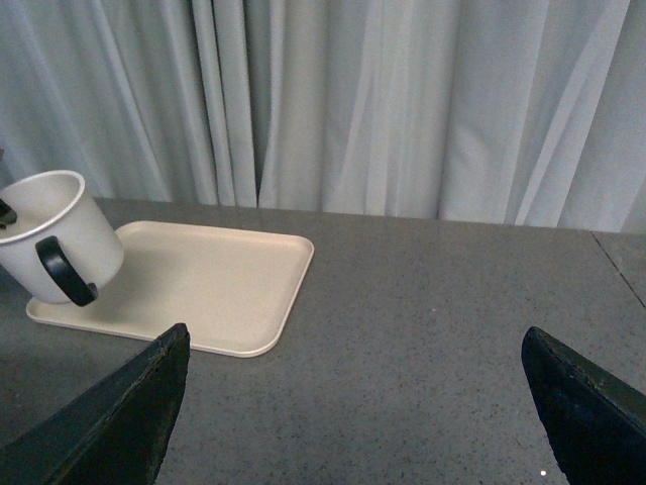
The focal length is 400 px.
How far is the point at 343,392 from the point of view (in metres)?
0.377

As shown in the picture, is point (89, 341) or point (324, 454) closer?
point (324, 454)

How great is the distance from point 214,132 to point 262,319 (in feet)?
1.085

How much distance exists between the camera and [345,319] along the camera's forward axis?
45.9 centimetres

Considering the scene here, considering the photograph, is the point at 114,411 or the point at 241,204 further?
the point at 241,204

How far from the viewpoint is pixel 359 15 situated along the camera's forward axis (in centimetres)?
48.4

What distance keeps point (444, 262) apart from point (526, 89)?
240 millimetres

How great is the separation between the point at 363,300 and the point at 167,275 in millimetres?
264

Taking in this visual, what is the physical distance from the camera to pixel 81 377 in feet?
1.303

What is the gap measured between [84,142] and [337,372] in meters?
0.598

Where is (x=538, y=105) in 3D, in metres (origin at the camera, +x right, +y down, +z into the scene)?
(0.276, -0.182, 0.512)

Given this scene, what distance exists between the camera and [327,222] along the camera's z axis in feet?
2.172

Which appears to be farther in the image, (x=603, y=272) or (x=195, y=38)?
(x=195, y=38)

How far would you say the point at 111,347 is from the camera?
43.0 cm

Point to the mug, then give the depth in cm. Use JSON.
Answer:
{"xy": [50, 248], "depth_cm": 32.3}

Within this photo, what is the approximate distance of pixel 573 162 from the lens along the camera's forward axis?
0.544 meters

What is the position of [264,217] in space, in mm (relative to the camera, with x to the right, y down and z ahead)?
(-98, -50, 679)

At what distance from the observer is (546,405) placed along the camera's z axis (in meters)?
0.089
